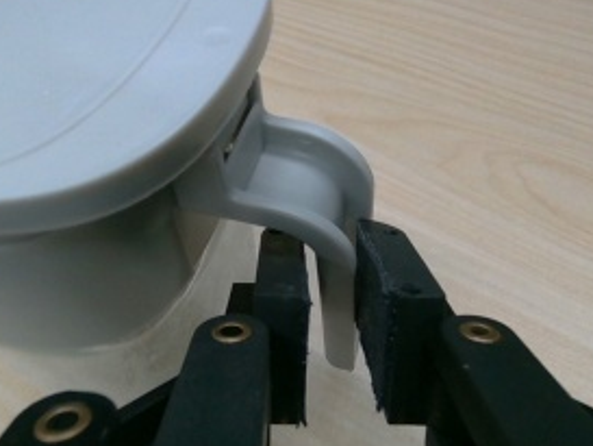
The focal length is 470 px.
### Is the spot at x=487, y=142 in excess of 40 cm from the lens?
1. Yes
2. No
2

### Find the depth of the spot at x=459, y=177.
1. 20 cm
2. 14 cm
1

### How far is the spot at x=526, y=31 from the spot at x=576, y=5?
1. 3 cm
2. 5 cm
2

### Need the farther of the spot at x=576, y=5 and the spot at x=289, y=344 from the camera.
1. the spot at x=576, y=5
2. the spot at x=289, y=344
1

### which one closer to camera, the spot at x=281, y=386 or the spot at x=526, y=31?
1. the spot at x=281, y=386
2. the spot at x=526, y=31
1

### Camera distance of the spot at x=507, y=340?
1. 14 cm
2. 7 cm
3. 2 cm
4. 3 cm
2

